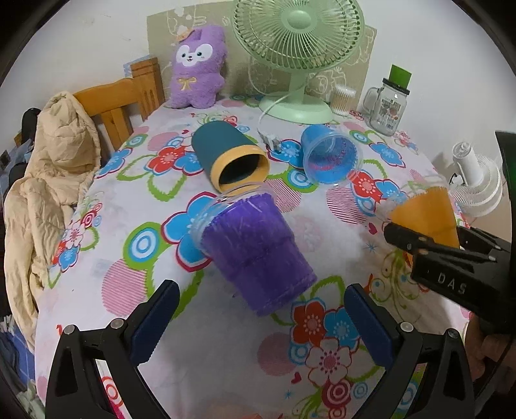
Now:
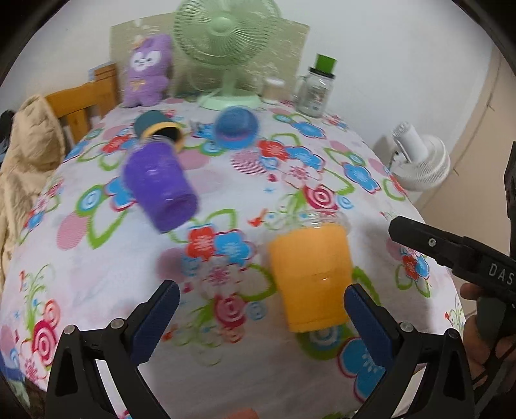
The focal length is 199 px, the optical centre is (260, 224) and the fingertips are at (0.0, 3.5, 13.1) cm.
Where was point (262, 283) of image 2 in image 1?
[369, 363]
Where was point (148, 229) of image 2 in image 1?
[240, 306]
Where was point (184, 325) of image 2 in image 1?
[292, 413]
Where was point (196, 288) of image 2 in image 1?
[305, 377]
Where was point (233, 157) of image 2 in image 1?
[327, 196]
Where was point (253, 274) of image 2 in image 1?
[362, 355]
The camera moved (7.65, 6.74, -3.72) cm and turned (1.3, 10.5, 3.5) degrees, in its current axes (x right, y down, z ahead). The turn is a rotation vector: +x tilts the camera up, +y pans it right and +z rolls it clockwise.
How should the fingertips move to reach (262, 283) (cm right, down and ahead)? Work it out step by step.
Match in image 1: (369, 363)
Lens distortion: too large to triangulate
Estimated depth ~ 17.4 cm
Right of the camera ~ 0.3 cm
Down from the camera ~ 5.3 cm
From the fingertips = (right, down, depth) - fingertips = (0.3, 5.3, 17.4) - (0.0, 3.5, 13.1) = (0.3, 1.8, 4.3) cm
Between the fingers? no
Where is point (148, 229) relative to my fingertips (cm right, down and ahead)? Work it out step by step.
Match in image 1: (240, 306)
Lens distortion: noticeable, but triangulation still works here
Corrected for the turn = (240, 306) rotated by (-1.3, -10.5, -3.5) degrees = (207, 317)
Shift in y = 317 - 229 = 88 px
Pixels from centre = 317 - 224 = 93 px
Depth = (focal length * move down - pixels from centre * move ahead) / shift = (199 * 6.74 - 93 * (-3.72)) / 88 = (1341.26 - (-345.96)) / 88 = 1687.22 / 88 = 19.2 cm
Right of the camera ~ -12.2 cm
Down from the camera ~ 0.5 cm
From the fingertips = (right, down, depth) - fingertips = (-12.2, 0.5, 19.2) - (0.0, 3.5, 13.1) = (-12.2, -3.0, 6.1) cm
Between the fingers? no
